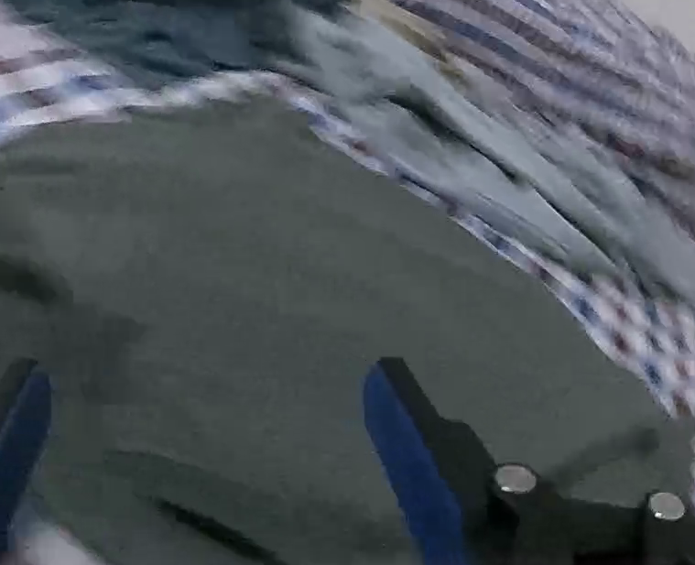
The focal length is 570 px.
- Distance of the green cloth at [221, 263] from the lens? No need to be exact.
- 11 in, roughly.
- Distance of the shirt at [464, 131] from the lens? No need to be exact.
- 22 in, roughly.
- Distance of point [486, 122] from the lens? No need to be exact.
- 23 in, roughly.
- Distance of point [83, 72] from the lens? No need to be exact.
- 15 in, roughly.
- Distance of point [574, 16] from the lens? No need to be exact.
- 32 in, roughly.
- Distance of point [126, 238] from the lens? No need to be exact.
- 10 in, roughly.
